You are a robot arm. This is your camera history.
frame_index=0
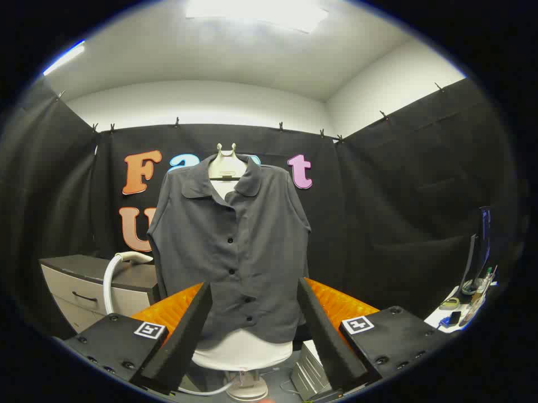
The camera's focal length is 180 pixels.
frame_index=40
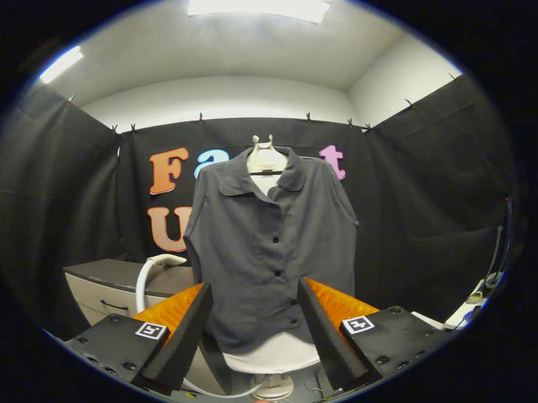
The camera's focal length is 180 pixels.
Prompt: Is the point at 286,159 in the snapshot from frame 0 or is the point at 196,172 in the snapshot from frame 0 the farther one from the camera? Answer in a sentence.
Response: Seen from the camera, of the point at 286,159 in the snapshot from frame 0 and the point at 196,172 in the snapshot from frame 0 the further one is the point at 286,159 in the snapshot from frame 0.

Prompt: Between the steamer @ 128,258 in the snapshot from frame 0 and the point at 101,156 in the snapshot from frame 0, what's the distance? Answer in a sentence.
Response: From the steamer @ 128,258 in the snapshot from frame 0 to the point at 101,156 in the snapshot from frame 0 it is 1040 mm.

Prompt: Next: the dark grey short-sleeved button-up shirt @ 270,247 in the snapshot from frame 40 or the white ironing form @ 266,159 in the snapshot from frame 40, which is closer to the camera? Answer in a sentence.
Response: Between the dark grey short-sleeved button-up shirt @ 270,247 in the snapshot from frame 40 and the white ironing form @ 266,159 in the snapshot from frame 40, the one that comes first in depth is the dark grey short-sleeved button-up shirt.

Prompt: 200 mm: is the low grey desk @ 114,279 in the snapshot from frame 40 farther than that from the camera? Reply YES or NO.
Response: YES.

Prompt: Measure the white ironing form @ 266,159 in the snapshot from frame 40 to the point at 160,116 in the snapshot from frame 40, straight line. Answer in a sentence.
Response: A straight line from the white ironing form @ 266,159 in the snapshot from frame 40 to the point at 160,116 in the snapshot from frame 40 would be 1640 mm long.

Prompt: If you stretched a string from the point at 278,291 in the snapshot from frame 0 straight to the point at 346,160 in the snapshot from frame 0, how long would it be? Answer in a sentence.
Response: Between the point at 278,291 in the snapshot from frame 0 and the point at 346,160 in the snapshot from frame 0, the distance is 1331 mm.

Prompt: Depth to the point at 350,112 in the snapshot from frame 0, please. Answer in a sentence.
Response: The point at 350,112 in the snapshot from frame 0 lies at roughly 1951 mm from the camera.

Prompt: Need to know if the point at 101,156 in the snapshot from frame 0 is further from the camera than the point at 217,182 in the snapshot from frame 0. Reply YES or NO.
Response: YES.

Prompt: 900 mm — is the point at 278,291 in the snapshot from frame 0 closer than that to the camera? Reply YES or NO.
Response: YES.

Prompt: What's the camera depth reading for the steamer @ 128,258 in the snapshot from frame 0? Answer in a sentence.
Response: Looking through the camera, the steamer @ 128,258 in the snapshot from frame 0 is about 518 mm away.

